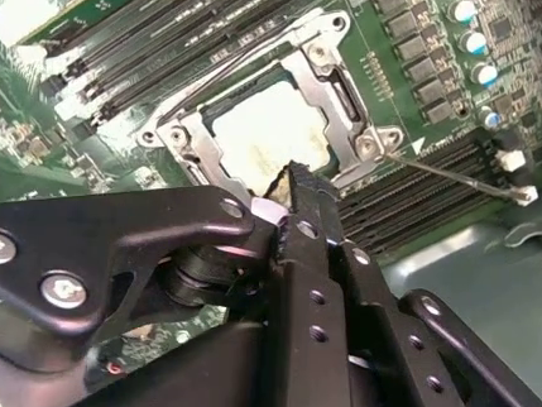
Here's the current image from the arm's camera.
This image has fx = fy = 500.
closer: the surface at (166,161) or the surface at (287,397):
The surface at (287,397)
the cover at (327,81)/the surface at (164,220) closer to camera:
The surface at (164,220)
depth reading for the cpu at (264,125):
0.215 m
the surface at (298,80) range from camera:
0.207 m
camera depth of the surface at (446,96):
0.219 m
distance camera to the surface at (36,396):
0.064 m
